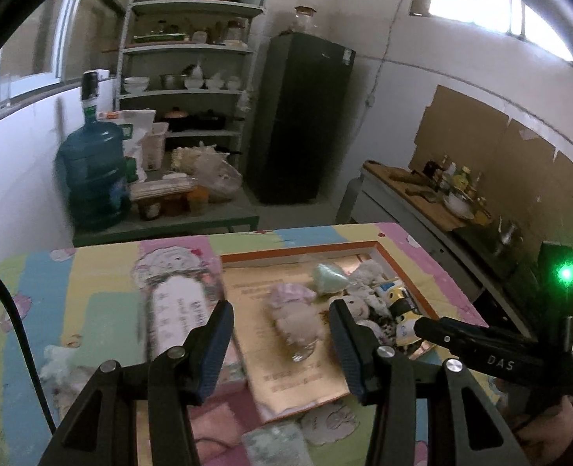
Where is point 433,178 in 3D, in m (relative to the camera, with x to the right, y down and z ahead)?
(0.904, -0.343, 1.257)

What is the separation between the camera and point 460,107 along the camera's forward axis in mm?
1011

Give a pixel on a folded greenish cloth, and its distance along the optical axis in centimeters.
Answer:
(278, 448), 14.9 centimeters

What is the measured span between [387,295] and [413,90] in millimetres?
1663

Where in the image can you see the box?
(309, 250)

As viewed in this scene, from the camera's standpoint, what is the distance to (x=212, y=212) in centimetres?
95.2

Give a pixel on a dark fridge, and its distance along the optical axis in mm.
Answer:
[301,119], 1711 mm

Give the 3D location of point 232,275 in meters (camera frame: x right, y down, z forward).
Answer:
(-0.078, 0.061, 0.336)

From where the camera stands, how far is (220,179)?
3.136 ft

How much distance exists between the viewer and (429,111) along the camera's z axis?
48.31 inches

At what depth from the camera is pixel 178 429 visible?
0.042 metres

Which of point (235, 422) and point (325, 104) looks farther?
point (325, 104)

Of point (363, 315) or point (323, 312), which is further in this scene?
point (323, 312)

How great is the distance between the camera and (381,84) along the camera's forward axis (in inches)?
60.26

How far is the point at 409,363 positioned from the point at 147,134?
1.306 m

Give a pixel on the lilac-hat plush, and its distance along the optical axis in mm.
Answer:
(297, 315), 264 mm

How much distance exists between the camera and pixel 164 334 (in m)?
0.191

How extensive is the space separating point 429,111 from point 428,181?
52.1 centimetres

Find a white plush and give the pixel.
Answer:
[58, 362]

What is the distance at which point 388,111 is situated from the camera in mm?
1547

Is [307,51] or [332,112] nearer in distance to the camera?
[307,51]

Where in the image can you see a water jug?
[90,166]

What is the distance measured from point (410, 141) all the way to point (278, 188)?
1133 mm
